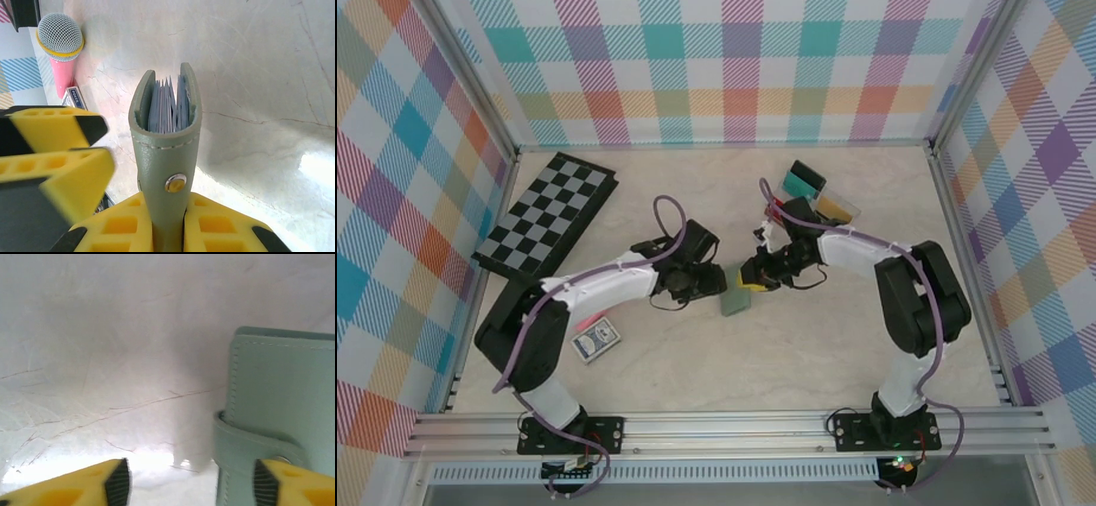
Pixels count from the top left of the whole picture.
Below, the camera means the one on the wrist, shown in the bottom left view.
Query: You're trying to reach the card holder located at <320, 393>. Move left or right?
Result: Right.
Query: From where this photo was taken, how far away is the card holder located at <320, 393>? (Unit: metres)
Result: Approximately 0.097m.
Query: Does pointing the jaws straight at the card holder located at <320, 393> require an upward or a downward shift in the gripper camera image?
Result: Up.
